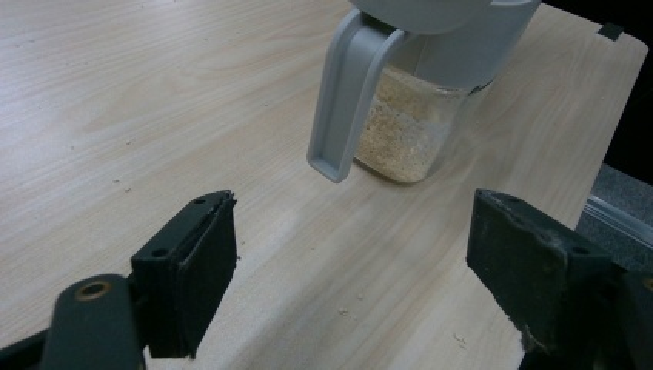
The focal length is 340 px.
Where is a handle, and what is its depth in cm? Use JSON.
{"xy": [365, 40], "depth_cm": 12.4}
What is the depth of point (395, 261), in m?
0.166
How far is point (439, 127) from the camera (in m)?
0.164
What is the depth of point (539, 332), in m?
0.070
